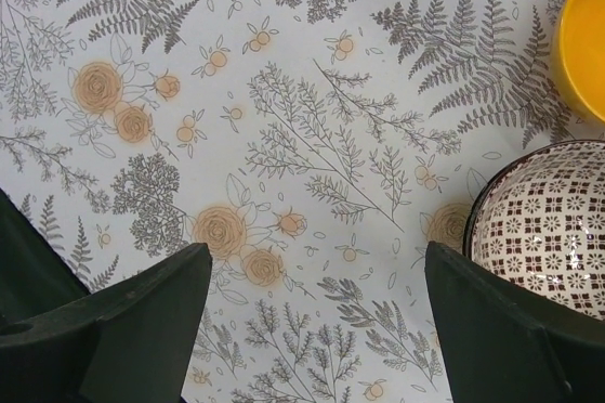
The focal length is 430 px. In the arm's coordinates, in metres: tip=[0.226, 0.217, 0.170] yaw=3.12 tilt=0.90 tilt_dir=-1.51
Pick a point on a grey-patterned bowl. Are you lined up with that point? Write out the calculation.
Grey-patterned bowl: pixel (566, 224)
Spot straight below the gripper: (344, 230)
Error right in the picture ≈ 0.139 m
Error up in the picture ≈ 0.006 m
Picture right, in the arm's axes = (cos(yaw), sin(yaw)) = (cos(3.12), sin(3.12)) = (-1.000, 0.022)
Picture up, in the arm's axes = (-sin(yaw), cos(yaw)) = (-0.022, -1.000)
Move = error right × picture right + error up × picture up = 0.139 × (-1.000, 0.022) + 0.006 × (-0.022, -1.000) = (-0.139, -0.003) m
Goal = tip + move = (0.226, 0.217) + (-0.139, -0.003) = (0.087, 0.214) m
Distance to move = √((-0.139)² + (-0.003)²) = 0.139 m
Lined up (within 0.02 m)? 0.139 ≥ 0.02, so no
